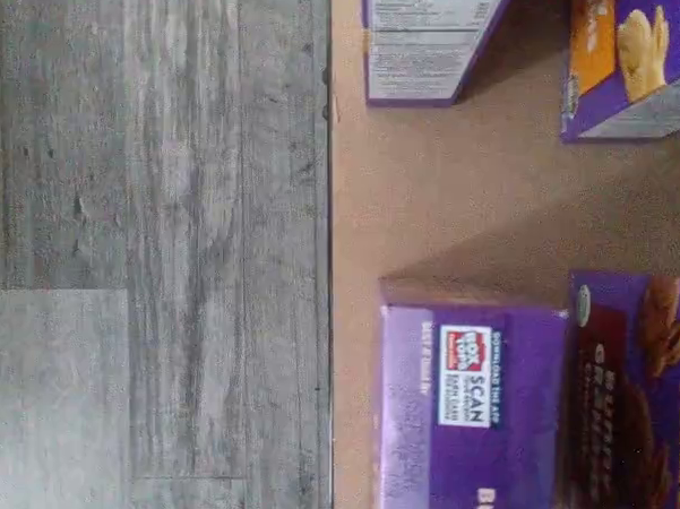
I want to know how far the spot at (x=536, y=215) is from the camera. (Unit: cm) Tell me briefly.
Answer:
Looking through the camera, the spot at (x=536, y=215) is about 36.7 centimeters away.
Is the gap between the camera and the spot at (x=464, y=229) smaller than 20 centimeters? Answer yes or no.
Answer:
no
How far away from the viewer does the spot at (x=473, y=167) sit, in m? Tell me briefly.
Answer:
The spot at (x=473, y=167) lies at roughly 0.368 meters from the camera.
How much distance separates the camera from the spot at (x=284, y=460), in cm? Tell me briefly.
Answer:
Seen from the camera, the spot at (x=284, y=460) lies at a depth of 44.4 centimeters.
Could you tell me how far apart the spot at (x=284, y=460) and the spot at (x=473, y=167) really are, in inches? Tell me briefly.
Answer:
The spot at (x=284, y=460) and the spot at (x=473, y=167) sit about 8.8 inches from each other.
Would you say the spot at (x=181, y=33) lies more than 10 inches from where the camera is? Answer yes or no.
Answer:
yes
